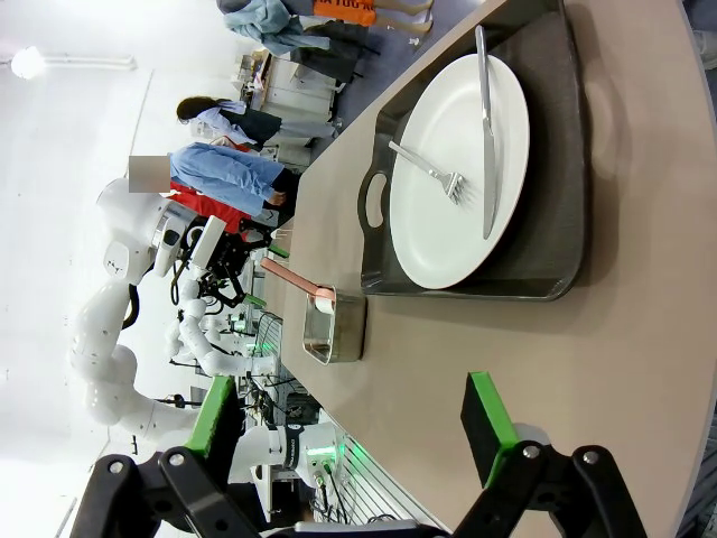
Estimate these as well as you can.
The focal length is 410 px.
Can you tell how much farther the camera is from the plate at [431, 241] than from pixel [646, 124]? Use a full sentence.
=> The plate at [431, 241] sits deeper in the scene than pixel [646, 124], by 23.4 centimeters.
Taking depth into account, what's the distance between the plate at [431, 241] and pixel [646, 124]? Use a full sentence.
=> The direct distance between the plate at [431, 241] and pixel [646, 124] works out to 27.0 centimeters.
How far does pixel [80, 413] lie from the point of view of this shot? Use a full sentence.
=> The z-distance from the camera to pixel [80, 413] is 392.6 centimeters.
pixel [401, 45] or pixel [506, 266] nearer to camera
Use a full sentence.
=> Looking at pixel [401, 45] and pixel [506, 266], what sits nearer the lens is pixel [506, 266].
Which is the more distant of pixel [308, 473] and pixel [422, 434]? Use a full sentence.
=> Of the pair pixel [308, 473] and pixel [422, 434], the one farther out is pixel [308, 473].
